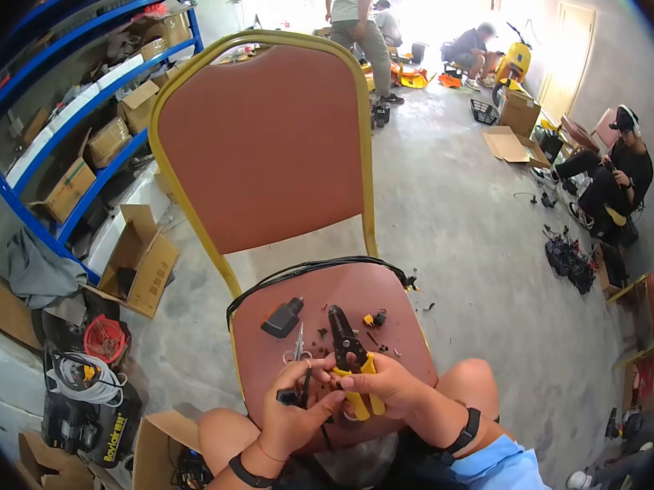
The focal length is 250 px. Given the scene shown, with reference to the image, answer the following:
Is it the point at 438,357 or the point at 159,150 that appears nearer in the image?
the point at 159,150

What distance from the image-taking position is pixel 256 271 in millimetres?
1082

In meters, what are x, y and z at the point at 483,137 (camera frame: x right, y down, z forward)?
(1.251, -0.864, 1.590)

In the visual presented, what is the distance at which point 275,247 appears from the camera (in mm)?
1159

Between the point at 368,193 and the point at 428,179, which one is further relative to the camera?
the point at 428,179

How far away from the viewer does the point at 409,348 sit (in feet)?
1.47

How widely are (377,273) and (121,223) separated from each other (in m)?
1.22

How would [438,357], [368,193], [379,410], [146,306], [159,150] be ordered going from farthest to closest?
[146,306] > [438,357] > [368,193] > [159,150] > [379,410]

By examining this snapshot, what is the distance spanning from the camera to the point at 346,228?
1231 millimetres

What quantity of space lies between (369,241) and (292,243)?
2.032 feet

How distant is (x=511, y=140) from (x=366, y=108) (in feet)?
6.21

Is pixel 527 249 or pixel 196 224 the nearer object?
pixel 196 224

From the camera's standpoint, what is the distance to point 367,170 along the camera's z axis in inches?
19.59

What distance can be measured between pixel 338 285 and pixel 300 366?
292 millimetres

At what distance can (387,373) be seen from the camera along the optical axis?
10.63 inches

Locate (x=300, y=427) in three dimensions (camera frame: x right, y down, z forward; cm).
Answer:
(-3.1, 21.4, 23.6)

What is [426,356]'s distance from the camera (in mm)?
447

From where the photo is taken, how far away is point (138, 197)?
3.745ft

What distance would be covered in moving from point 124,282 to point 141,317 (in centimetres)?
29.9

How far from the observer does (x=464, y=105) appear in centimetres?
201.4

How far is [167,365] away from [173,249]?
1.896ft

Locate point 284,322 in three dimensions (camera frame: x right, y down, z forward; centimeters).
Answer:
(-8.1, 14.6, 45.5)

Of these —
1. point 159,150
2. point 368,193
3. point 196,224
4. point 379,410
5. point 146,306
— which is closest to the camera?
point 379,410
